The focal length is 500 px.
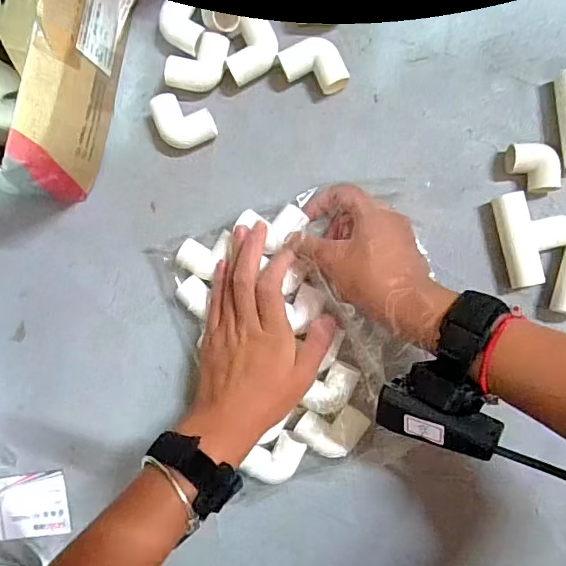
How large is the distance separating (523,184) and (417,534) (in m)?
0.29

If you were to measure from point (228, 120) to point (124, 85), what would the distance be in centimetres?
9.9

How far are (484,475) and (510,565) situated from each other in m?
0.07

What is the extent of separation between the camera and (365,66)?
41.3cm

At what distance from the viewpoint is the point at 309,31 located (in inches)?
16.55

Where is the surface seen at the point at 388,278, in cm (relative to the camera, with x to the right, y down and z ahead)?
(7.0, -0.3, 33.4)

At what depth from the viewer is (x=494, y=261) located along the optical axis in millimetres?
400

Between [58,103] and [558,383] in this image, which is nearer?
[558,383]

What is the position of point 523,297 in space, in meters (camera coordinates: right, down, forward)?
(0.192, 0.012, 0.401)

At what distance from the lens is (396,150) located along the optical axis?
16.23 inches

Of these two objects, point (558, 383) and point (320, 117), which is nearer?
point (558, 383)

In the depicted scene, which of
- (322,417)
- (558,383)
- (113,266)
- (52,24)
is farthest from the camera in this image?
(113,266)

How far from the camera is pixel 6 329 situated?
452 millimetres

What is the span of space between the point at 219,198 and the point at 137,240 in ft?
0.27

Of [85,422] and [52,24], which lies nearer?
[52,24]

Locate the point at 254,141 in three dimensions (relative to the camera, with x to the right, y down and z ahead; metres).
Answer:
(-0.025, -0.120, 0.428)

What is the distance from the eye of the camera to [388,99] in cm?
41.3

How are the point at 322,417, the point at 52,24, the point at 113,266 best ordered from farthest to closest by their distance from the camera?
the point at 113,266, the point at 322,417, the point at 52,24

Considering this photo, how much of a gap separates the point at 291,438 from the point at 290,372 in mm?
70

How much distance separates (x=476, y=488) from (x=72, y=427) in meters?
0.35

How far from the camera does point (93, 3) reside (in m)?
0.36

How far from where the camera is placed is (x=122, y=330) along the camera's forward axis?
0.44 meters

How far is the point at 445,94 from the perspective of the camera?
0.41 metres
